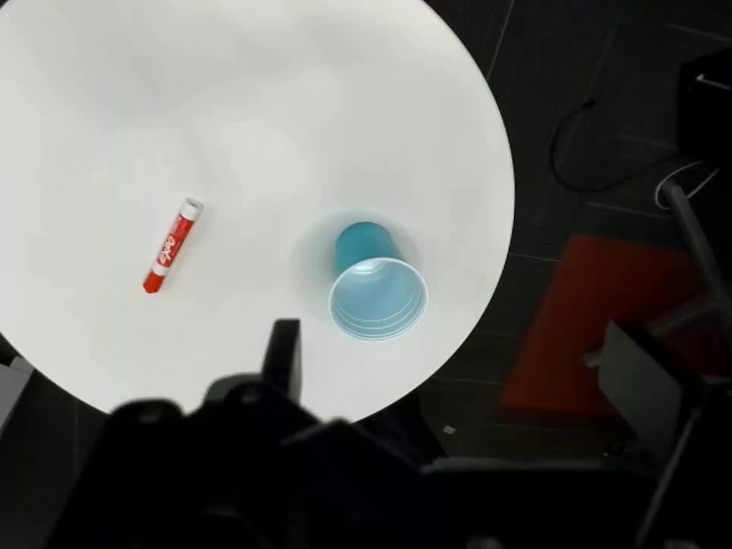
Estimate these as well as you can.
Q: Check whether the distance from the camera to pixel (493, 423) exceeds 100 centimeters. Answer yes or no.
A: Yes.
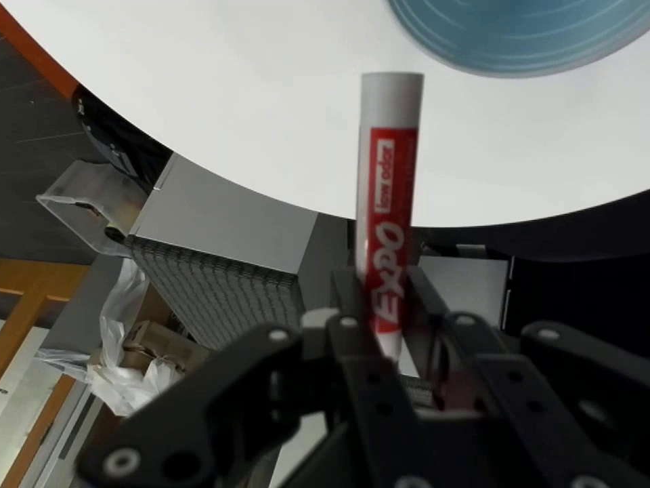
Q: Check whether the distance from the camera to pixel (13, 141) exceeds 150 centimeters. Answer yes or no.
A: Yes.
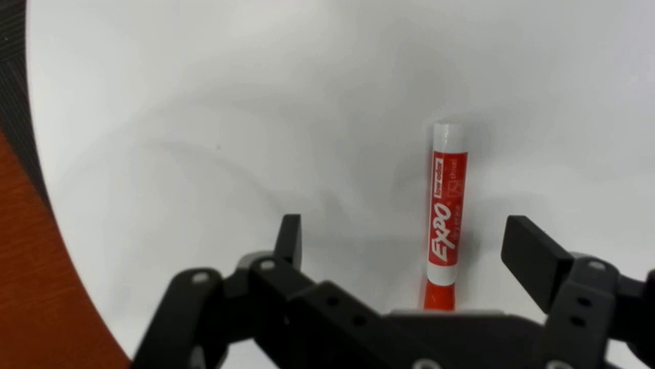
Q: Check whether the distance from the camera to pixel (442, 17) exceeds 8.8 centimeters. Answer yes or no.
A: Yes.
